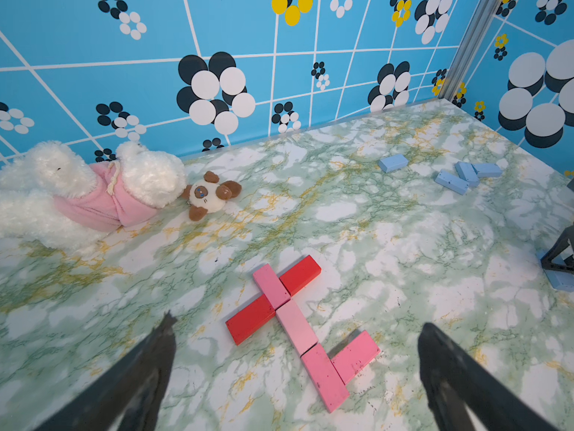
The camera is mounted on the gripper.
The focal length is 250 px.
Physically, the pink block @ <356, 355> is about 6.0 centimetres in length.
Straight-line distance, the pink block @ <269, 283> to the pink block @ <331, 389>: 14.5 centimetres.
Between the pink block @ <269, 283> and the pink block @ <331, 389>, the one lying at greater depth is the pink block @ <269, 283>.
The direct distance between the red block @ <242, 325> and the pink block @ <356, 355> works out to 15.3 centimetres.
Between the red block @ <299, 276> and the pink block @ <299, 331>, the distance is 7.3 centimetres.
